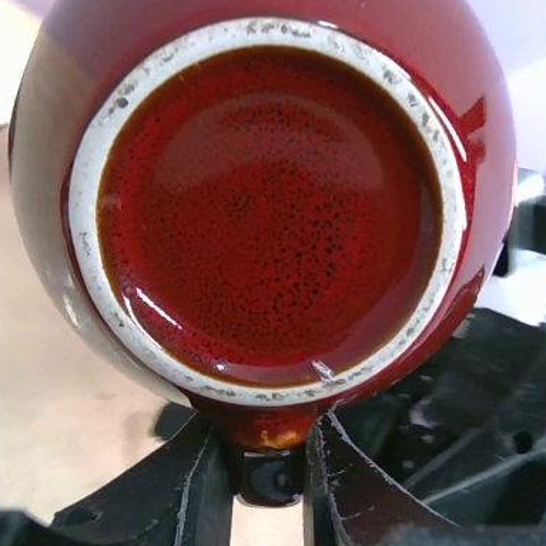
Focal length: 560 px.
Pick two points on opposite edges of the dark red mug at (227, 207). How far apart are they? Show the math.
Real span ≈ 8.6 cm
Opposite edges: (16, 207), (511, 207)
Apparent span = 511 − 16 = 495 px
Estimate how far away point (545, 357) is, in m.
0.192
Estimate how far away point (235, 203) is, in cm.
8.6
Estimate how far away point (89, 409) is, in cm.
49.6
